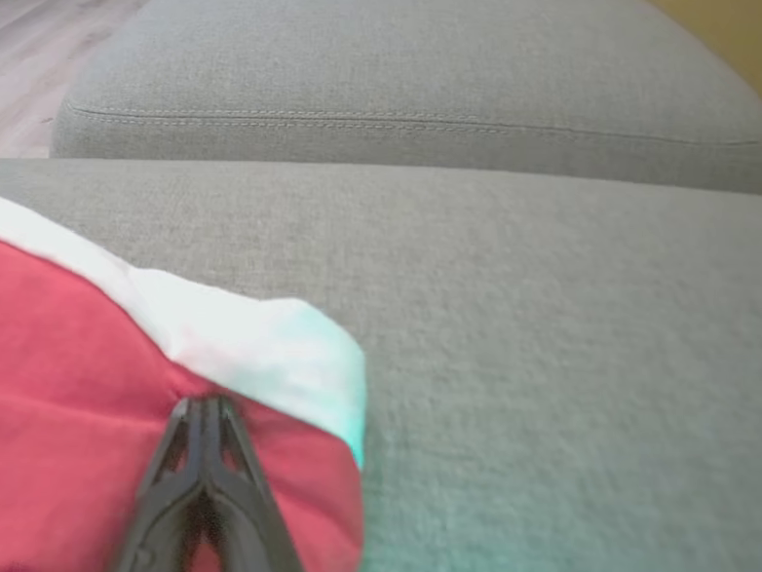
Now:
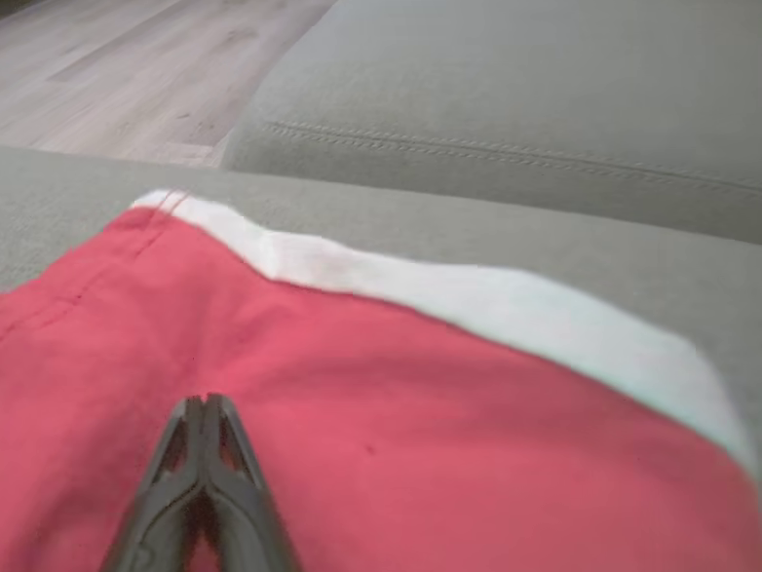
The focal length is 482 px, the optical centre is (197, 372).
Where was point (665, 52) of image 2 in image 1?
[440, 11]
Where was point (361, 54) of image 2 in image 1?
[166, 36]
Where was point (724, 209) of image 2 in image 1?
[497, 148]
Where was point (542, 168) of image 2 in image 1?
[334, 129]
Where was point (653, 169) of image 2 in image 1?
[431, 119]
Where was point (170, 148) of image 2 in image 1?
[33, 154]
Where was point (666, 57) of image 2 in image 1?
[441, 15]
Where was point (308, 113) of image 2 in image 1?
[116, 97]
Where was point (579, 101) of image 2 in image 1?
[362, 63]
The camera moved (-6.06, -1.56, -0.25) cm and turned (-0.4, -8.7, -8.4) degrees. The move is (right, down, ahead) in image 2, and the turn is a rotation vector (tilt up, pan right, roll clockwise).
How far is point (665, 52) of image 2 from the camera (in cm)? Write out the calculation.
Same point in image 1: (440, 11)
Lens distortion: too large to triangulate
Depth ≈ 33.3 cm
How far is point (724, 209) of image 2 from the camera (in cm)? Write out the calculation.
Same point in image 1: (497, 148)
Lens distortion: too large to triangulate
Depth ≈ 27.9 cm
